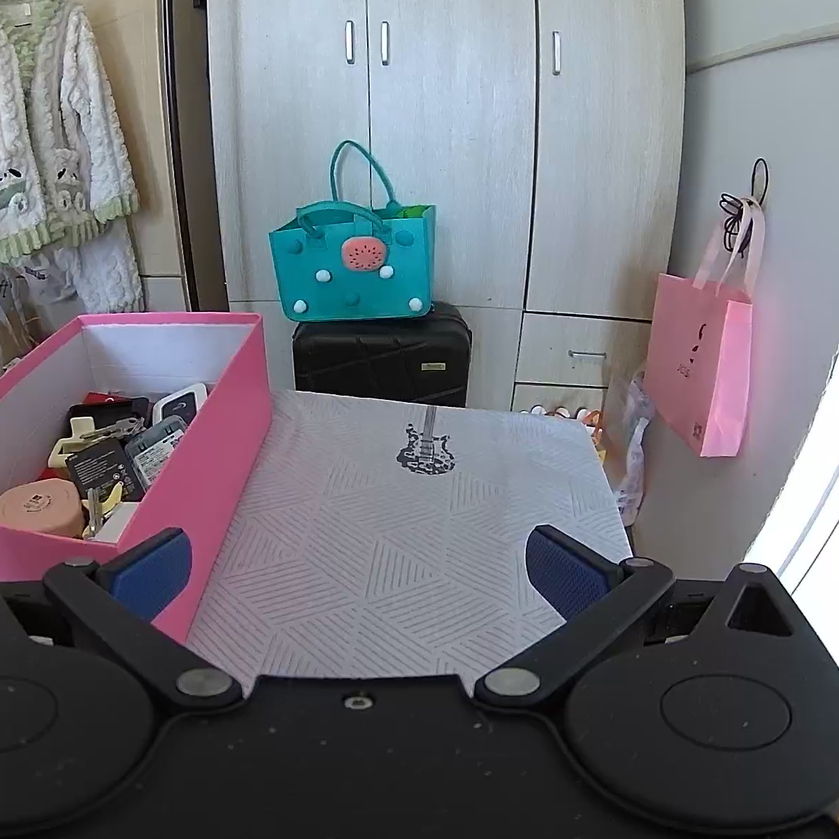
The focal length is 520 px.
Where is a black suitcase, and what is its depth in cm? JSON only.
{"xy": [382, 357], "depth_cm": 101.2}
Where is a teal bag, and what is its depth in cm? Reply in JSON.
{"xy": [358, 266], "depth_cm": 94.6}
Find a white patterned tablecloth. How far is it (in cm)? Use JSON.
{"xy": [407, 532], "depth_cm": 38.3}
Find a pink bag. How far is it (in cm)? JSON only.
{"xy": [704, 371], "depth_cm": 72.4}
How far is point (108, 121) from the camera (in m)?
0.99
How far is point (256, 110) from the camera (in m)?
0.98
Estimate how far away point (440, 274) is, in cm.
113.5
